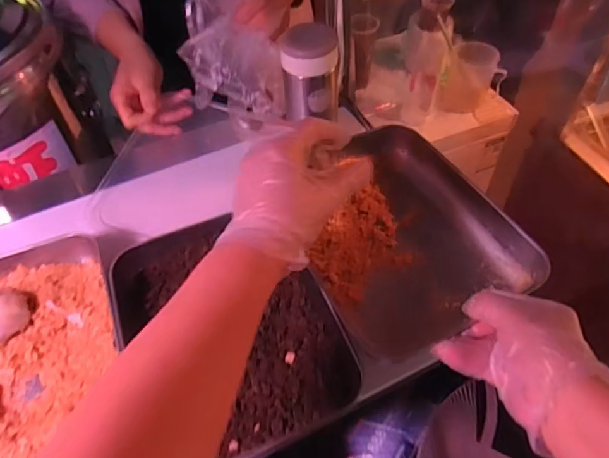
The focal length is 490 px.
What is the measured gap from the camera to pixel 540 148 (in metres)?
0.97

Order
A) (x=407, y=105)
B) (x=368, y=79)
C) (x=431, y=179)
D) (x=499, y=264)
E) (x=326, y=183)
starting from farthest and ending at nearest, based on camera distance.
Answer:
(x=368, y=79)
(x=407, y=105)
(x=431, y=179)
(x=499, y=264)
(x=326, y=183)

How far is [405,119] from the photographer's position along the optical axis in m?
1.26

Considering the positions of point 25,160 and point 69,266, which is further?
point 25,160

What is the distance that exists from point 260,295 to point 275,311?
19.7 cm

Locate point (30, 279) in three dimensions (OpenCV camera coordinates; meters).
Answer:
(-0.309, 0.057, 0.555)

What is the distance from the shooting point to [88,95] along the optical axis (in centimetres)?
81.7

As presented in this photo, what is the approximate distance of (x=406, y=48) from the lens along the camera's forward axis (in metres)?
1.38

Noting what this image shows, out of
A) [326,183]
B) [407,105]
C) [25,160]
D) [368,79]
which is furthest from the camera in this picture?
[368,79]

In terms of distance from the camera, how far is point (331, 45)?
548mm

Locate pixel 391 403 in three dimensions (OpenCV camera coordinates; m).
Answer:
(0.099, 0.198, 0.557)

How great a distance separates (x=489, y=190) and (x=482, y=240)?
0.99 meters

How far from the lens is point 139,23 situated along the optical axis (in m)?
0.83

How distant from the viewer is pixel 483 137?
1314 millimetres

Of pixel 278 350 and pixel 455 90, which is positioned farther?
pixel 455 90

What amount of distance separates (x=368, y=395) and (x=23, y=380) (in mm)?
342

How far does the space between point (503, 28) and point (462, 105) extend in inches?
10.59

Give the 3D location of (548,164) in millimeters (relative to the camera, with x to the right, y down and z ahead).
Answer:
(474, -125, 957)

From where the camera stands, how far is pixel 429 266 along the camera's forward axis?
1.617 feet

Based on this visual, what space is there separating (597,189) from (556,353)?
67.1 centimetres

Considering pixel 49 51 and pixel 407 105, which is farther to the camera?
pixel 407 105

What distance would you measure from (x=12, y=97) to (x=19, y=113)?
3.0 centimetres

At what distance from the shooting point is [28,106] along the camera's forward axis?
736 mm
